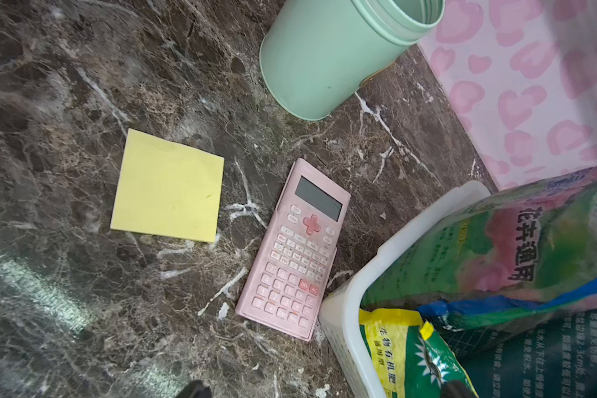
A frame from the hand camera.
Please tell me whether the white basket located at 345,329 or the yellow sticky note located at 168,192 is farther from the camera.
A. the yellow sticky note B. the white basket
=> A.
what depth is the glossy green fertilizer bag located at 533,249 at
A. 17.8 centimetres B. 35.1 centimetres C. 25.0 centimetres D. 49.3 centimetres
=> A.
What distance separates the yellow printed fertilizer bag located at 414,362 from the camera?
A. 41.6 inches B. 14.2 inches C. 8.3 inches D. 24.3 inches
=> C.
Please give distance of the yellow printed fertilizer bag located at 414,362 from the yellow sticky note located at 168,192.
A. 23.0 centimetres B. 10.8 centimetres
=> A.
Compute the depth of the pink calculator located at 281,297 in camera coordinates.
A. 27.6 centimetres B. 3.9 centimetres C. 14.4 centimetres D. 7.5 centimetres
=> A.
